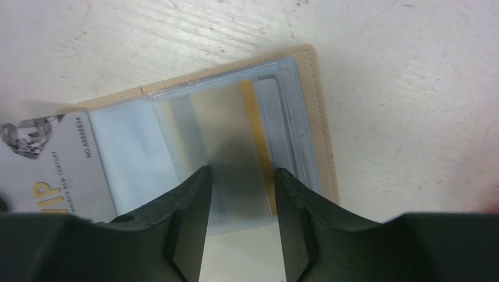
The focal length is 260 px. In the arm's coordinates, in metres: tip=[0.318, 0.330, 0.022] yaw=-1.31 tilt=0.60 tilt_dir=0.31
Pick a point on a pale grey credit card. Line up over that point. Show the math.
Pale grey credit card: at (52, 176)
Where the gripper would land: (243, 165)
Error right in the image ≈ -0.121 m
Error up in the image ≈ -0.007 m
Image right, in the arm's axes = (cos(yaw), sin(yaw)) = (cos(-1.31), sin(-1.31)) = (0.258, -0.966)
Image up, in the arm's axes = (-sin(yaw), cos(yaw)) = (0.966, 0.258)
Move = error right × image right + error up × image up = -0.121 × (0.258, -0.966) + (-0.007) × (0.966, 0.258) = (-0.038, 0.115) m
Goal = tip + move = (0.318, 0.330) + (-0.038, 0.115) = (0.280, 0.445) m
Length of the move = √((-0.038)² + 0.115²) = 0.121 m
Already lined up (within 0.02 m)? 0.121 ≥ 0.02, so no
